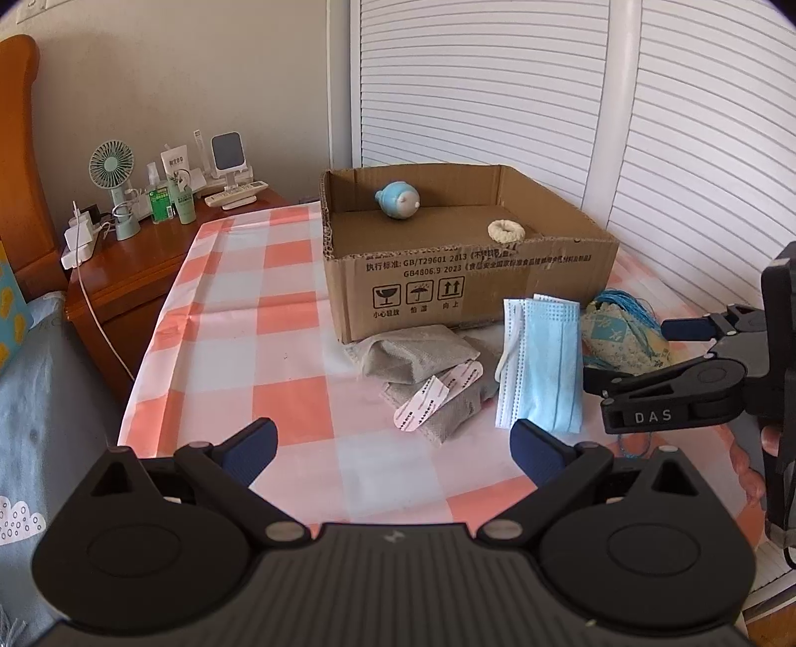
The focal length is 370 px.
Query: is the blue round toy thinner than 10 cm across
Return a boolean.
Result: true
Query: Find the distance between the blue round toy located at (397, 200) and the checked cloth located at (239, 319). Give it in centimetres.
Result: The distance is about 22.7 cm.
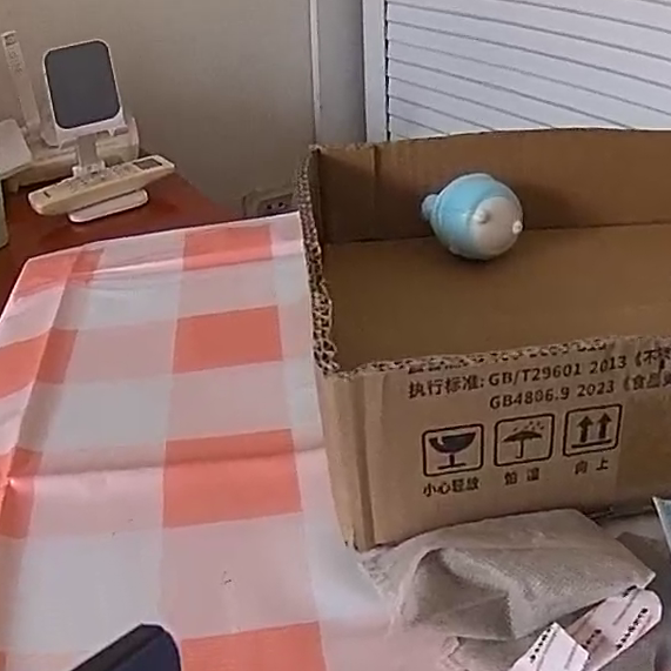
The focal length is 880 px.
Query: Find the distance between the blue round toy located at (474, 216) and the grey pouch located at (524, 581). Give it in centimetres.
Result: The distance is about 24.2 cm.
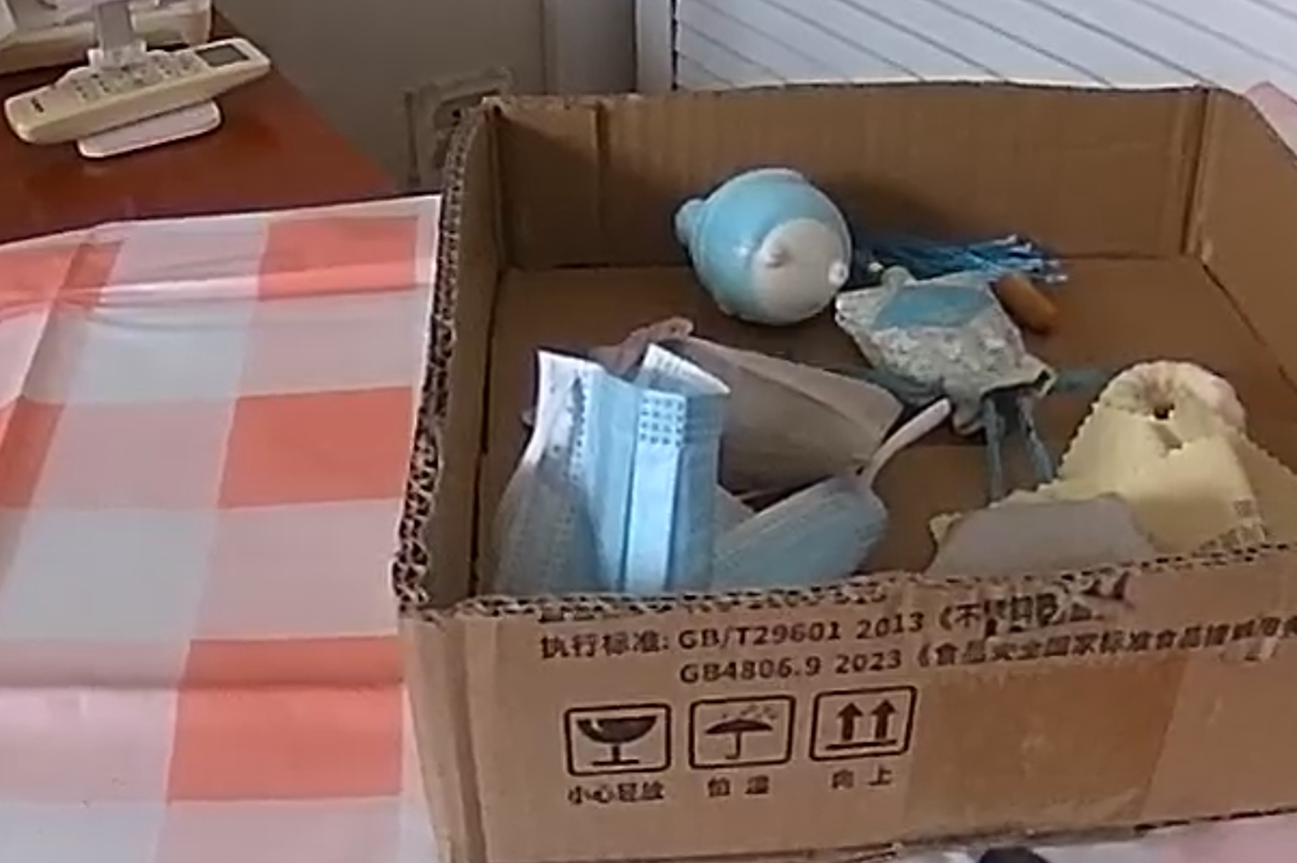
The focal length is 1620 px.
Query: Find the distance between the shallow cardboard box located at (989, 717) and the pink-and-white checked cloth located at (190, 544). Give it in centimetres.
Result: The distance is about 22.9 cm.
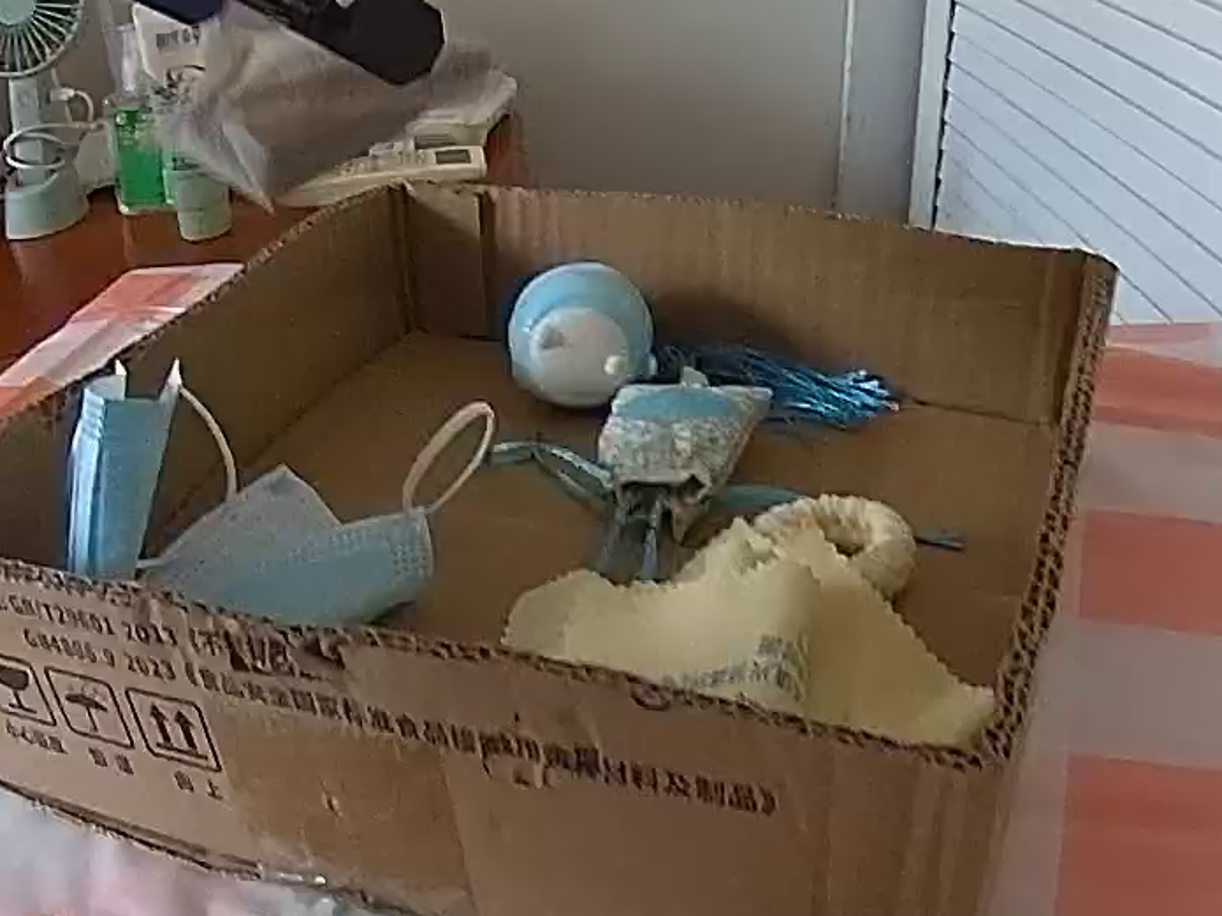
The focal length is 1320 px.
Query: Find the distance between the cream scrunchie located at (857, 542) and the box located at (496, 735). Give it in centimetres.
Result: The distance is about 14.3 cm.
